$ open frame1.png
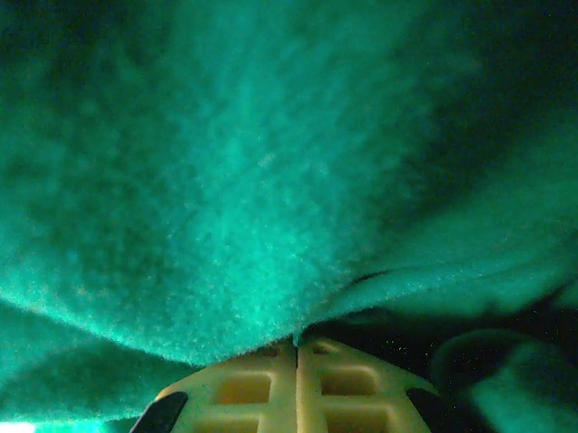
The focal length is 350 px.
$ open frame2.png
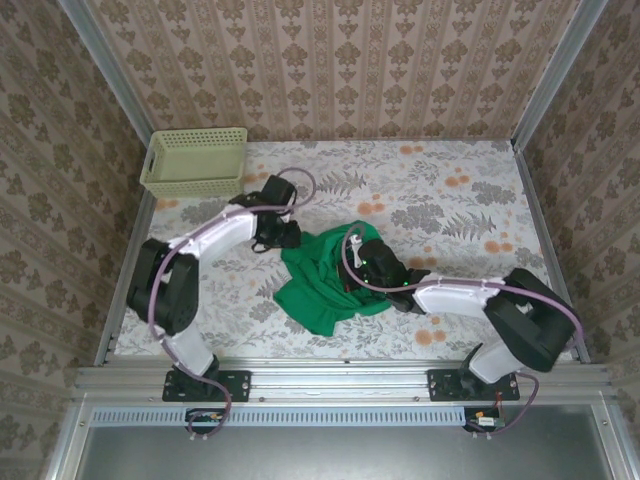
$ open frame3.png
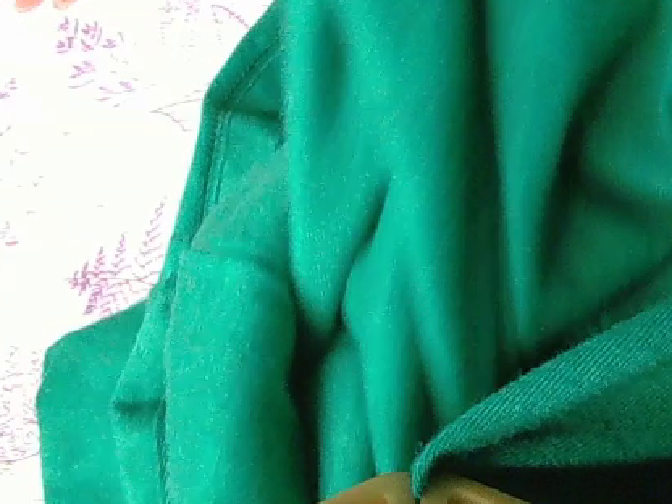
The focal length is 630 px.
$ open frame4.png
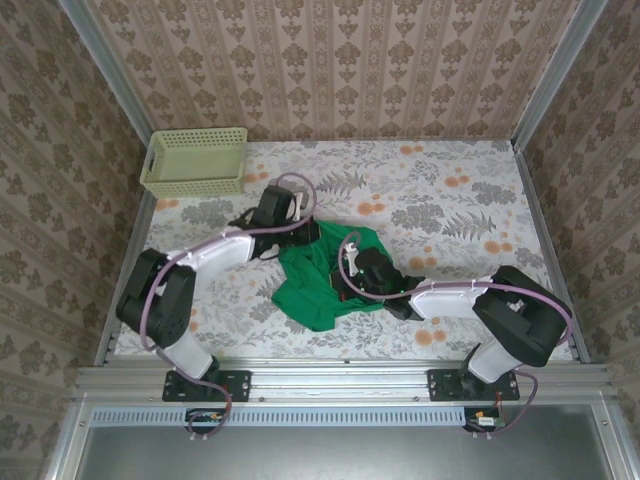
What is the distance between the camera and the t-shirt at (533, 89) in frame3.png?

Around 9.3 centimeters

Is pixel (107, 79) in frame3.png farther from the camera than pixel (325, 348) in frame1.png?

Yep

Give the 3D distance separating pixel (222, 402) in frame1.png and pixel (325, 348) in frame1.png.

Around 2.6 centimeters

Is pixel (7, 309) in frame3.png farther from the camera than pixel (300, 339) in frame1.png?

Yep

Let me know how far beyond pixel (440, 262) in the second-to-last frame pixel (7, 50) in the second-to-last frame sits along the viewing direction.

Around 28.0 centimeters

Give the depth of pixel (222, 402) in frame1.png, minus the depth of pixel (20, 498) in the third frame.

-15.6 centimeters

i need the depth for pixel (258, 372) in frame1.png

Around 7.1 centimeters

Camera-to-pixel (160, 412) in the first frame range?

Around 5.8 centimeters

